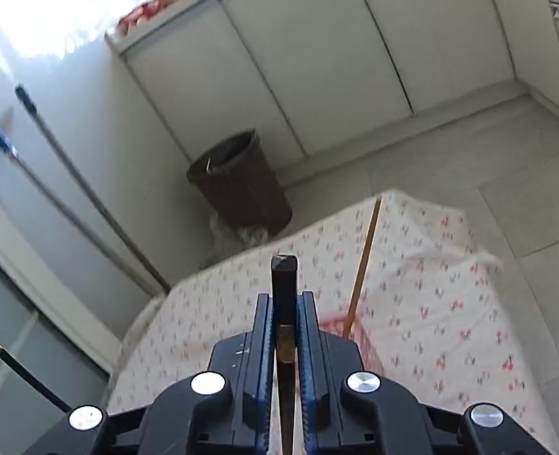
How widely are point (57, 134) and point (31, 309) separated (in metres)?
0.497

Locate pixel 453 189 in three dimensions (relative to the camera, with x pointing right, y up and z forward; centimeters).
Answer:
(47.9, 10.2, 101.5)

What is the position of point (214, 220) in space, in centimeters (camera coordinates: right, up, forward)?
(-21.0, 2.1, 127.5)

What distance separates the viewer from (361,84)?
121.4 cm

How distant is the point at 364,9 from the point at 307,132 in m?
0.470

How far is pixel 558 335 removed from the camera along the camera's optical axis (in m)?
0.555

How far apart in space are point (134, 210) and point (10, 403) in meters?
0.695

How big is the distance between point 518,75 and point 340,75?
0.629m

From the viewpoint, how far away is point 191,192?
1389 mm

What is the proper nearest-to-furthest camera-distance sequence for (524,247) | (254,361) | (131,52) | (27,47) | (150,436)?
1. (150,436)
2. (254,361)
3. (524,247)
4. (27,47)
5. (131,52)

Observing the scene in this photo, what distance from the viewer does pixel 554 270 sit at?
25.78 inches

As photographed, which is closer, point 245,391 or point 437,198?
point 245,391

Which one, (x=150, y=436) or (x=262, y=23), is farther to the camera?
(x=262, y=23)

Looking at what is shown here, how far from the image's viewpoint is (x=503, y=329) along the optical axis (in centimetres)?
37.7

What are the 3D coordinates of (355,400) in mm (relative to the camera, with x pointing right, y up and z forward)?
(15, -35, 74)

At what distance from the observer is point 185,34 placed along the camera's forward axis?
1159 millimetres

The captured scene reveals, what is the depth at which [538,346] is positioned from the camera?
0.568 meters

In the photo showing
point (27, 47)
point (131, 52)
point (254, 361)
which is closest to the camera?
point (254, 361)

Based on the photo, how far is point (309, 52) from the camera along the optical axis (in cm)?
116.4

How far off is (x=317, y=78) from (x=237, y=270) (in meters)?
0.771

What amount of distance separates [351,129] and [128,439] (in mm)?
1338

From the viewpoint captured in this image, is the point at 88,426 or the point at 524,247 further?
the point at 524,247

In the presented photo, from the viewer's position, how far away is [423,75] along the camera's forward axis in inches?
46.02
